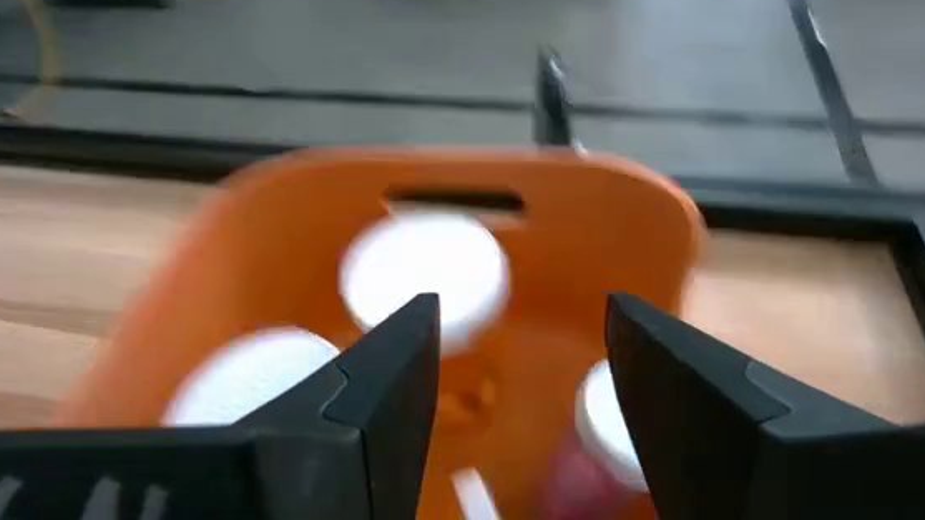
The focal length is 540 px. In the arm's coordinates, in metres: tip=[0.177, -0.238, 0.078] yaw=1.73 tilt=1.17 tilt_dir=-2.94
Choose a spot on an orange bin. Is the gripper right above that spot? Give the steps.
Orange bin: pixel (598, 238)
Where the gripper would land: (546, 482)
Offset right in the image ≈ 0.023 m
Offset up in the image ≈ 0.056 m
Image right, in the arm's axes = (cos(yaw), sin(yaw)) = (cos(1.73), sin(1.73)) = (-0.159, 0.987)
Image up, in the arm's axes = (-sin(yaw), cos(yaw)) = (-0.987, -0.159)
Move = offset right × image right + offset up × image up = 0.023 × (-0.159, 0.987) + 0.056 × (-0.987, -0.159) = (-0.059, 0.014) m
Target = tip + move = (0.177, -0.238) + (-0.059, 0.014) = (0.118, -0.224) m
Length of the move = √((-0.059)² + 0.014²) = 0.061 m
Lined up (within 0.02 m)? 0.061 ≥ 0.02, so no
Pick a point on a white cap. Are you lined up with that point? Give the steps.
White cap: pixel (422, 253)
Where the gripper would land: (546, 482)
Offset right in the image ≈ -0.032 m
Offset up in the image ≈ 0.047 m
Image right, in the arm's axes = (cos(yaw), sin(yaw)) = (cos(1.73), sin(1.73)) = (-0.159, 0.987)
Image up, in the arm's axes = (-sin(yaw), cos(yaw)) = (-0.987, -0.159)
Move = offset right × image right + offset up × image up = -0.032 × (-0.159, 0.987) + 0.047 × (-0.987, -0.159) = (-0.041, -0.039) m
Target = tip + move = (0.177, -0.238) + (-0.041, -0.039) = (0.136, -0.277) m
Length of the move = √((-0.041)² + (-0.039)²) = 0.057 m
Lined up (within 0.02 m)? 0.057 ≥ 0.02, so no
